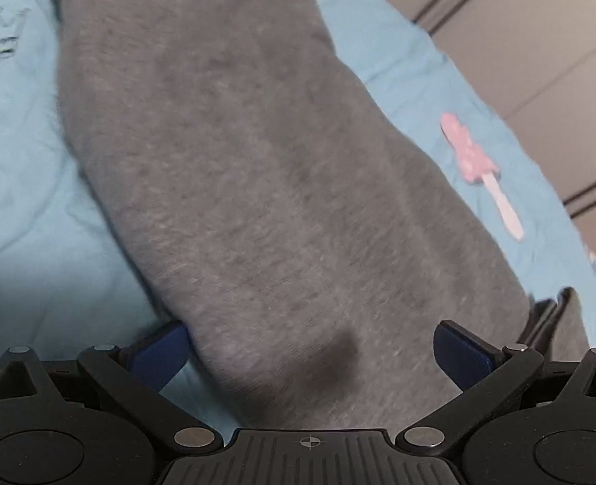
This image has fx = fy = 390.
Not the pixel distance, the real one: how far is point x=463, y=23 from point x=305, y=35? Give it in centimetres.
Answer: ~105.6 centimetres
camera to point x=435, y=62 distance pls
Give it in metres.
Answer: ~0.464 metres
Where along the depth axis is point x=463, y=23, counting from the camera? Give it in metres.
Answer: ~1.019 metres
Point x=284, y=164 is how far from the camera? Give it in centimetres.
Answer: ~23.2 centimetres
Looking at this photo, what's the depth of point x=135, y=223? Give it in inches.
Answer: ~6.4 inches
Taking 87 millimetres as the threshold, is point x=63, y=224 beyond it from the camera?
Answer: yes
